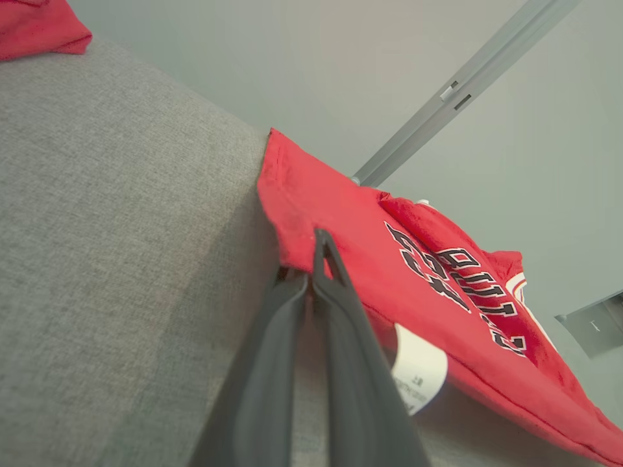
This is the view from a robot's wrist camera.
The distance of the metal rail at x=454, y=91 from the spot at pixel x=73, y=113 is about 59.9 centimeters.
The z-distance from the camera to the metal rail at x=454, y=91 is 57.3 centimeters.
The distance from the camera to the spot at pixel x=246, y=281 is 16.5 centimeters.
